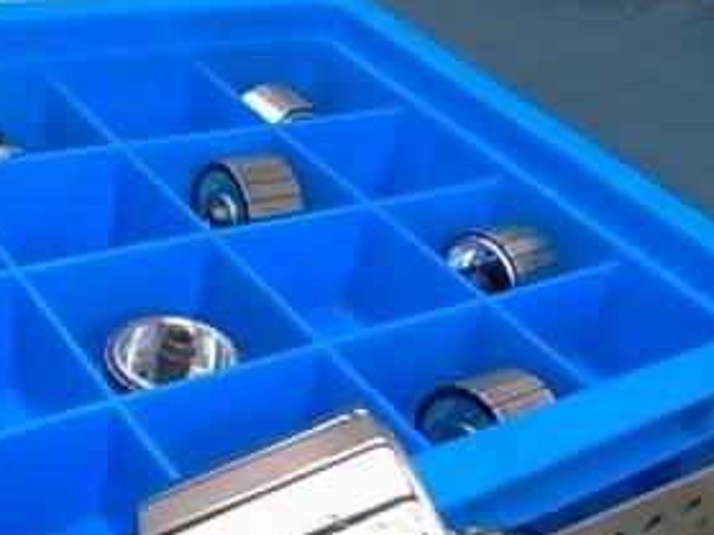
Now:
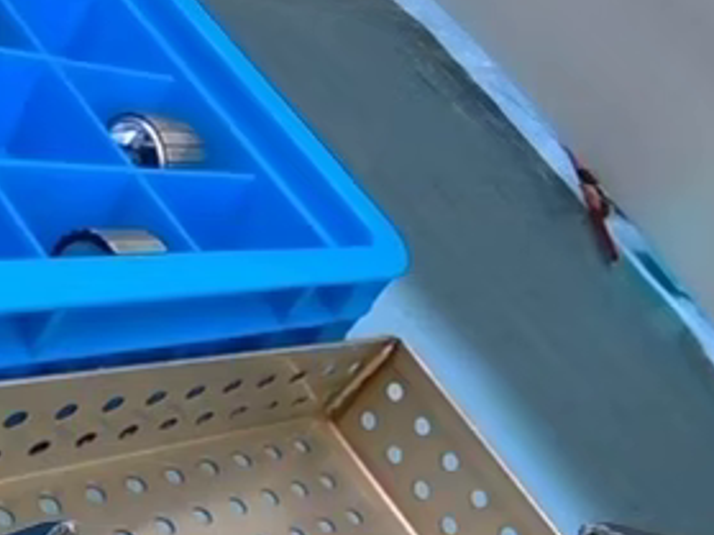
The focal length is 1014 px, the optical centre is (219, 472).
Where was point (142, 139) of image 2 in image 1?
[482, 256]
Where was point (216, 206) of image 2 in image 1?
[584, 312]
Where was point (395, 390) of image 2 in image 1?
out of view
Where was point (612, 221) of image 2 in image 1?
out of view
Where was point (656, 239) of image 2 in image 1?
out of view
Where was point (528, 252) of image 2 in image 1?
out of view
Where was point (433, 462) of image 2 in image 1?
out of view
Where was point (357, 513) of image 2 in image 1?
out of view
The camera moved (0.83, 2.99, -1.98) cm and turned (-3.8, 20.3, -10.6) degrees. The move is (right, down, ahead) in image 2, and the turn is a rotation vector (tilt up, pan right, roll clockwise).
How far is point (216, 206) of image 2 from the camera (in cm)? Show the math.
In image 1: (584, 312)
Lens distortion: small
With the camera's turn undone = (584, 312) rotated by (3.8, -20.3, 10.6) degrees = (241, 289)
Disparity in y = 289 - 206 = 83 px
Pixels from centre = 289 - 472 = -183 px
Depth = (focal length · move down - pixels from centre · move ahead) / disparity = (1014 · 2.99 - (-183) · (-1.98)) / 83 = (3031.86 - 362.34) / 83 = 2669.52 / 83 = 32.2 cm
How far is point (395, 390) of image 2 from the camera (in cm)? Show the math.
In image 1: out of view, so can't triangulate
Depth by eye ≈ 33.0 cm
